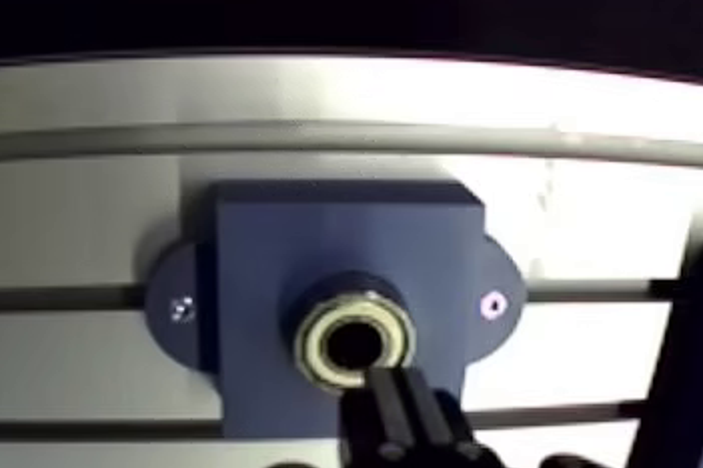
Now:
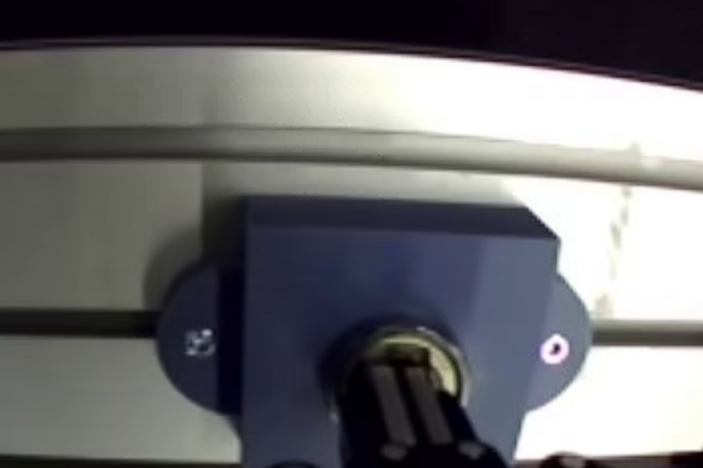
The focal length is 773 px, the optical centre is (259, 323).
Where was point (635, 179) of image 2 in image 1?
[558, 153]
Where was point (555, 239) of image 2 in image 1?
[481, 204]
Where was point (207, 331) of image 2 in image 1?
[188, 299]
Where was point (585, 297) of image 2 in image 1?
[518, 258]
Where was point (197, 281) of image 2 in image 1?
[177, 257]
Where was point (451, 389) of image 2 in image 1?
[399, 344]
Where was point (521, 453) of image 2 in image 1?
[466, 404]
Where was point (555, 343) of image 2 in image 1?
[493, 300]
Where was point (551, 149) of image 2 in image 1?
[482, 131]
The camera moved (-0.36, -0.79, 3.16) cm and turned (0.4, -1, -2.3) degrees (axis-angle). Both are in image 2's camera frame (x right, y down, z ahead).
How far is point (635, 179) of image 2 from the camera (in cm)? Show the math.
Match in image 1: (558, 153)
Lens distortion: too large to triangulate
Estimated depth ~ 19.4 cm
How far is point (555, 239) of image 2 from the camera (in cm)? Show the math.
Match in image 1: (481, 204)
Lens distortion: too large to triangulate
Estimated depth ~ 17.3 cm
